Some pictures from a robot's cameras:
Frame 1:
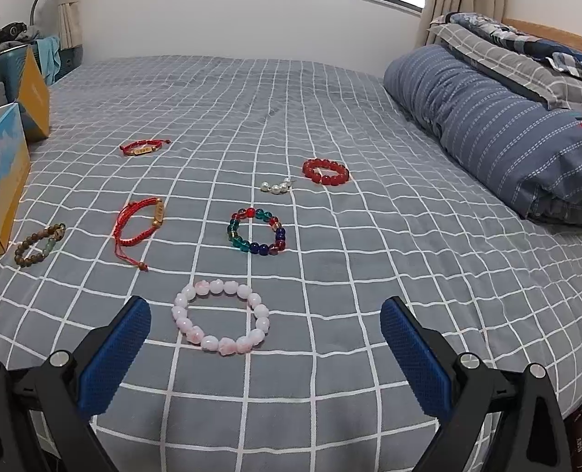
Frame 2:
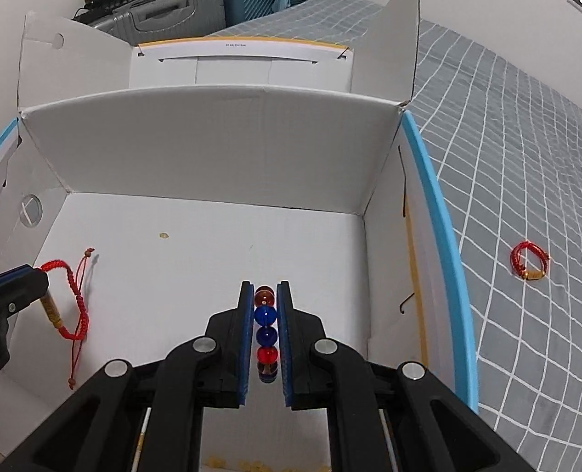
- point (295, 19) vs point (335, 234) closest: Point (335, 234).
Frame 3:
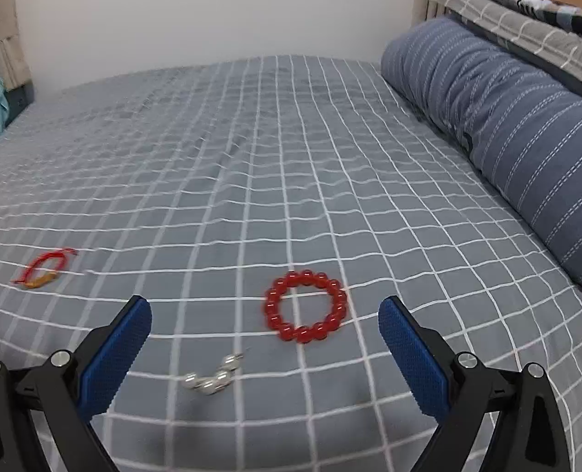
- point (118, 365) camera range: 7.3 cm.
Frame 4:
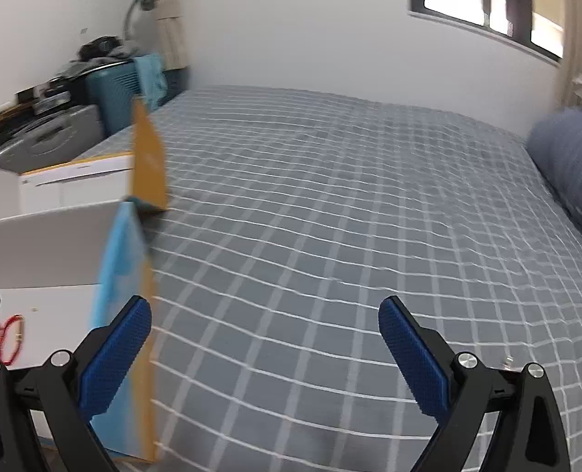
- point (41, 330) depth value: 23.2 cm.
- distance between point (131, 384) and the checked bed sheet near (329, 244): 31.5 cm.
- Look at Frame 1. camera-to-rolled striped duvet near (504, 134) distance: 40.9 cm.
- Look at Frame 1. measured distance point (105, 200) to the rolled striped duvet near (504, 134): 67.5 cm.
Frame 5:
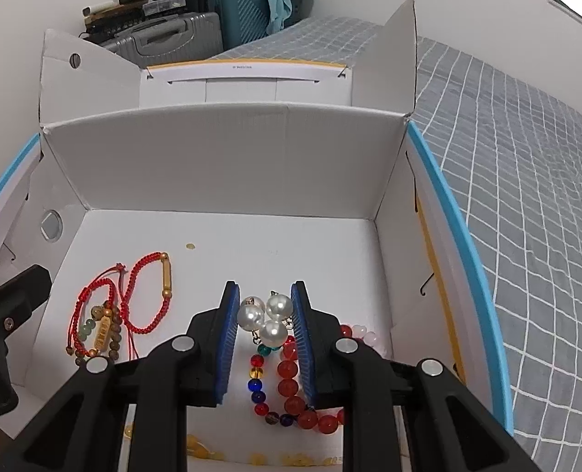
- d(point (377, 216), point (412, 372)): 21.2 cm.
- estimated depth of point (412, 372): 7.2 cm.
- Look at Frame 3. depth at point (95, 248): 27.9 cm.
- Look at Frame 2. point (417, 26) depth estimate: 14.0 cm.
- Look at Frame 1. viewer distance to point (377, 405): 16.9 cm.
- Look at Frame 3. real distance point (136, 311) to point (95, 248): 25.6 cm.
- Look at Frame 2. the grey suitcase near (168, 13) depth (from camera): 53.0 cm.
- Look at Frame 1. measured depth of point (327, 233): 30.7 cm.
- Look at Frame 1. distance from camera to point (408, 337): 8.9 cm.
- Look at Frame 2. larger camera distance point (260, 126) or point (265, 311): Point (260, 126).
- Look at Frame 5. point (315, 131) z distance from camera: 20.3 cm.
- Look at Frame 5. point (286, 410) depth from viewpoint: 17.1 cm.
